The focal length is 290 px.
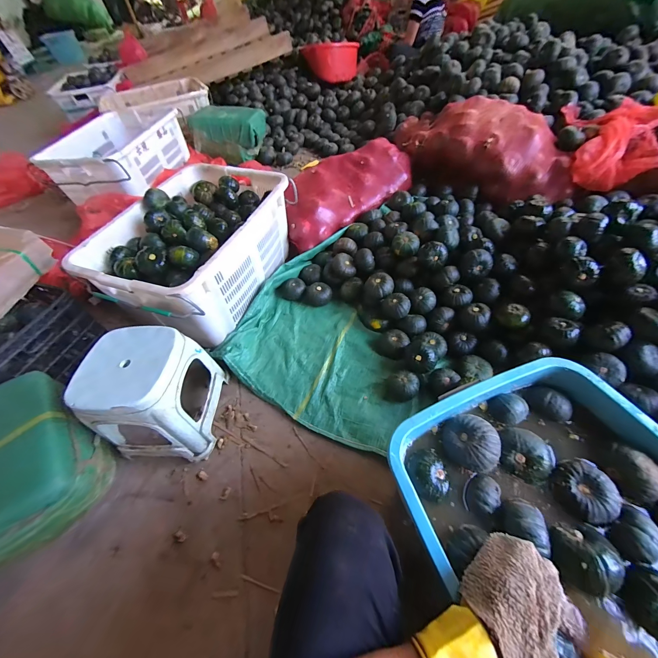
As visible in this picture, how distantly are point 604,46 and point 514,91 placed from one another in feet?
1.654

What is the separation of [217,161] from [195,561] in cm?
162.6

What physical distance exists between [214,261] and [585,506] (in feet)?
3.086

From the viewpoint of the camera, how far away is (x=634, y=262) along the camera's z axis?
0.764 meters

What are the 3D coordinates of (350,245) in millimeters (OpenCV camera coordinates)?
(85, -336, 1153)

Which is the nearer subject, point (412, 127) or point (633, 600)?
point (633, 600)

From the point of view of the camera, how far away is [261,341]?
1.046m

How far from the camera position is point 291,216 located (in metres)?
1.181

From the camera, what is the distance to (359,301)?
1.076 metres

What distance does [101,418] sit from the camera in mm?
642

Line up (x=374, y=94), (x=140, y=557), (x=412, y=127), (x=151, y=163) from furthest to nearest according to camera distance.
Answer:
(x=374, y=94), (x=412, y=127), (x=151, y=163), (x=140, y=557)

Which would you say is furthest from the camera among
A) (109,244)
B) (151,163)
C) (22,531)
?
(151,163)

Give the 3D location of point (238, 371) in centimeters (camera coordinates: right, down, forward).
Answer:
(-28.9, 13.5, 91.6)

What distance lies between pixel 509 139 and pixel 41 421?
1705mm

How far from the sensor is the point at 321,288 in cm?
109.4

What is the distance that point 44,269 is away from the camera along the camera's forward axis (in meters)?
0.896

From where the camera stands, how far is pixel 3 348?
735 millimetres

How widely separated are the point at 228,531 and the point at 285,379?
42.0cm

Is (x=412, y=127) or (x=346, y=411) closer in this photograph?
(x=346, y=411)

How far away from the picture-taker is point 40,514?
58.9 cm

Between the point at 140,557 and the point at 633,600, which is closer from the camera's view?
the point at 633,600

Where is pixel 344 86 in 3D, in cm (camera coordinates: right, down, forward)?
(11.0, -177.0, 209.7)

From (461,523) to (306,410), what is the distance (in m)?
0.492
